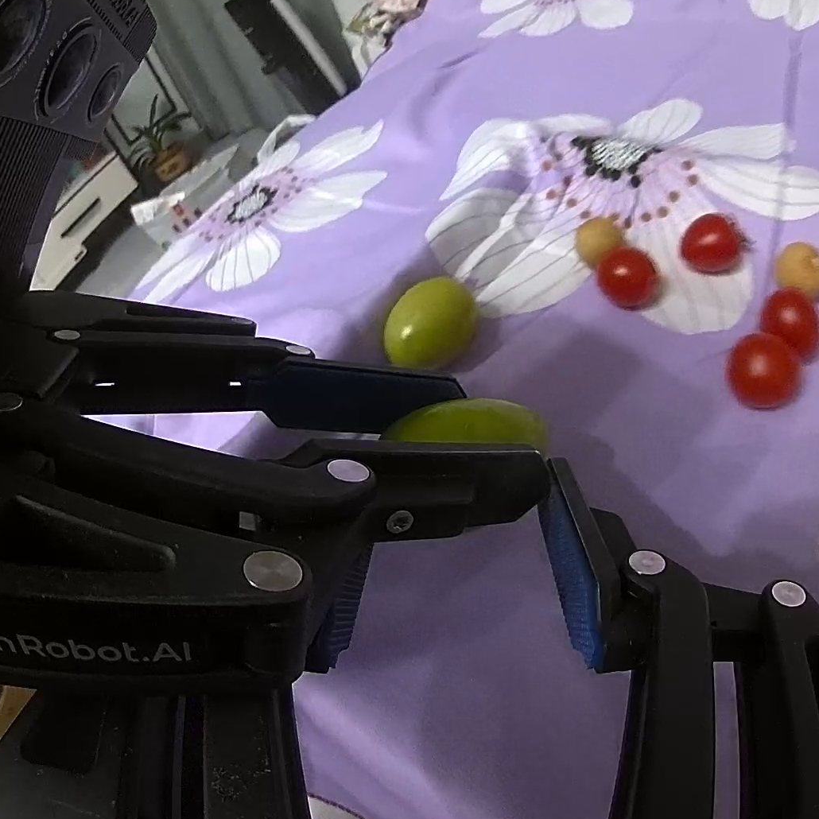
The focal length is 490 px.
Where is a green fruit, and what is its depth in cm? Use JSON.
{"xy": [429, 327], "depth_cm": 20.1}
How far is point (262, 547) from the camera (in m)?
0.051
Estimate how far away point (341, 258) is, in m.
0.299
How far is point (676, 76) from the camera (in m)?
0.348
